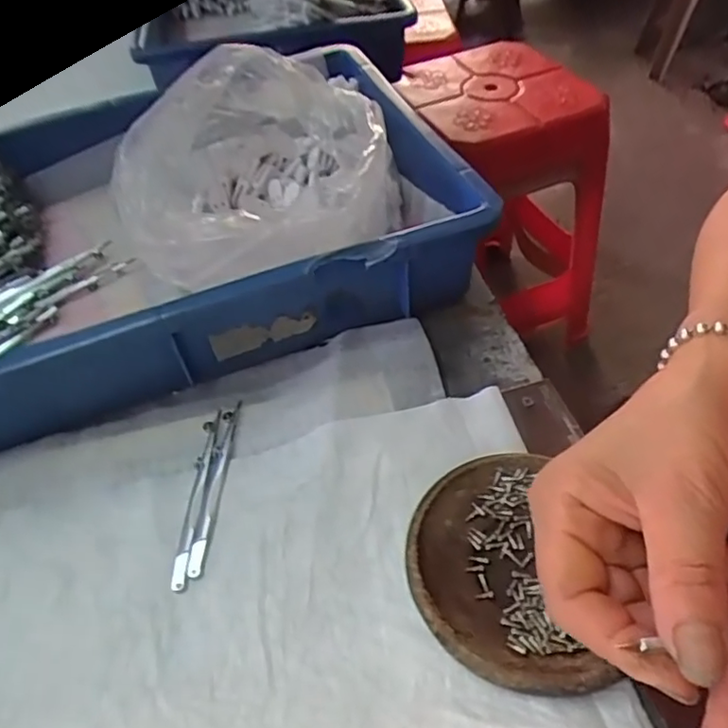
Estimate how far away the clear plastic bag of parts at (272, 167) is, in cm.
44.1
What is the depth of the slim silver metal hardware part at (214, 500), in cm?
34.6
